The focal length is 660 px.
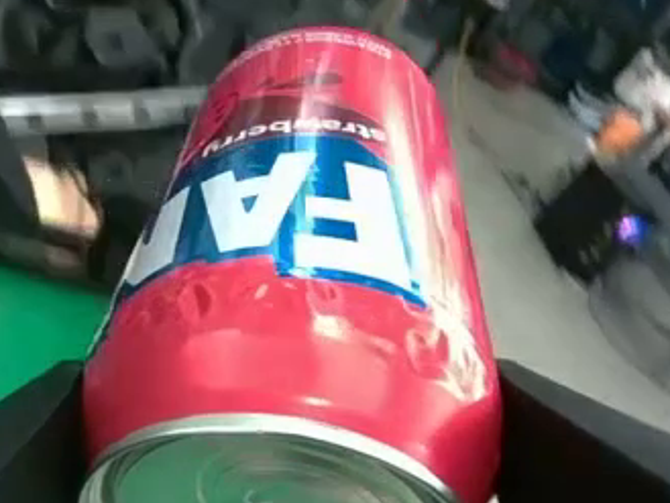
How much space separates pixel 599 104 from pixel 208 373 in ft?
16.95

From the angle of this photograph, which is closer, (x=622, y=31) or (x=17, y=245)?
(x=17, y=245)

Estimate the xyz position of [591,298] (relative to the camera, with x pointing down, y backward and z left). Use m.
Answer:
(0.236, -3.473, -1.244)

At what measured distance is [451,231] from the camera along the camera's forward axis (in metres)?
0.12

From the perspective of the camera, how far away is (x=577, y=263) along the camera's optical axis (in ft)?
11.63

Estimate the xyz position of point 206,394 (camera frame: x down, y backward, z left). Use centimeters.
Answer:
(1.8, -8.1, 1.6)

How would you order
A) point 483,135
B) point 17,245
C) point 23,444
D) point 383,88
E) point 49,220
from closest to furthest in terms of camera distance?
point 23,444
point 383,88
point 17,245
point 49,220
point 483,135

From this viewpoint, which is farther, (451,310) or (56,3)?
(56,3)

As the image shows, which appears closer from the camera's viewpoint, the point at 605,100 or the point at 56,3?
the point at 56,3

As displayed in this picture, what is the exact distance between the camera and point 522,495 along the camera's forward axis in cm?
9.6

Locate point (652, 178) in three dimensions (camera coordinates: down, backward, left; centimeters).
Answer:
(-35.9, -357.4, -155.8)

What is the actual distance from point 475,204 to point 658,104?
1.04m

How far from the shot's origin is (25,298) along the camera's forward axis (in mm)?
574

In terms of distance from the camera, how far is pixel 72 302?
23.66 inches

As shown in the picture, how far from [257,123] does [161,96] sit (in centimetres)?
14.5

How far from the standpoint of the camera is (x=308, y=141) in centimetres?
11.9

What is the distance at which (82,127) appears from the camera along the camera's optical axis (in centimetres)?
24.2

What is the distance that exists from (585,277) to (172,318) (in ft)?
12.36

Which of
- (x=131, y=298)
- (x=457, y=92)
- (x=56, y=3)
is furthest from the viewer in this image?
(x=457, y=92)

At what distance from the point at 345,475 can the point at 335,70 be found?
0.09 meters

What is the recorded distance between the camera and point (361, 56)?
0.15m

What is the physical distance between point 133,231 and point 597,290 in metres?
3.34

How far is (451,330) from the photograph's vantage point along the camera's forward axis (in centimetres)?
9.8
